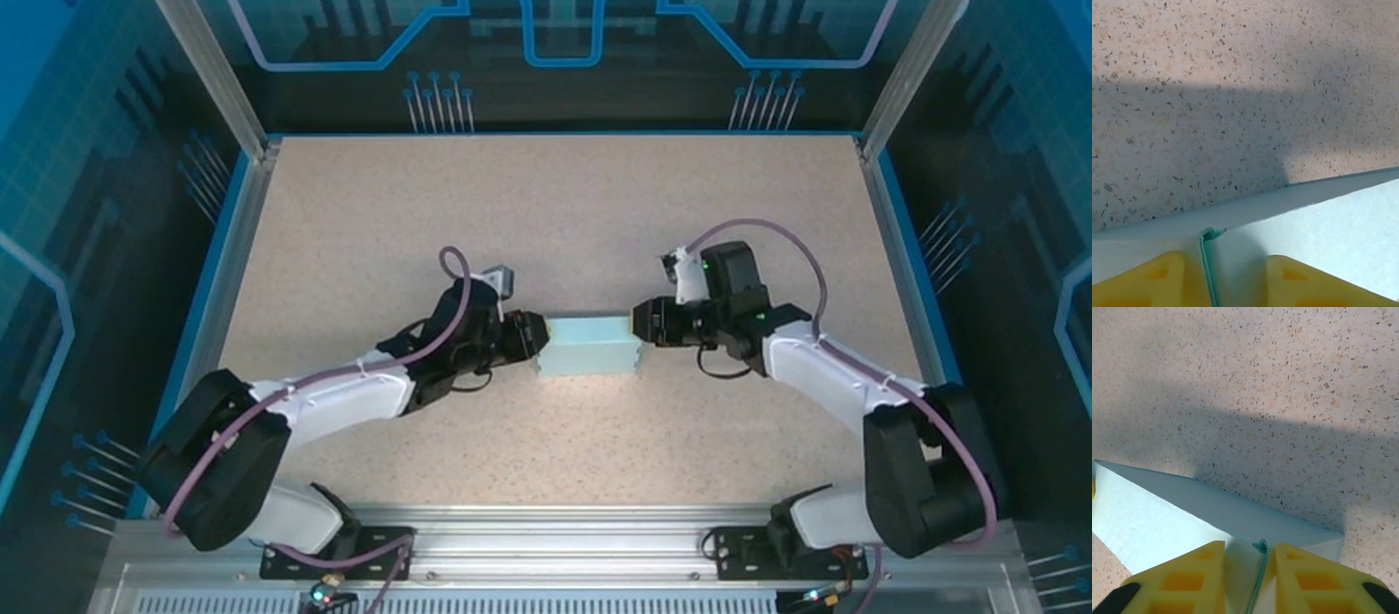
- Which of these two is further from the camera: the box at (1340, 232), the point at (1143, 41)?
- The point at (1143, 41), I'd say.
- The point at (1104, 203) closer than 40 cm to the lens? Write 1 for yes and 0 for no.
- 1
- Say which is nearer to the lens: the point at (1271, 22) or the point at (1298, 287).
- the point at (1298, 287)
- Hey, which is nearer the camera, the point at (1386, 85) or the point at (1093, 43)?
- The point at (1093, 43), it seems.
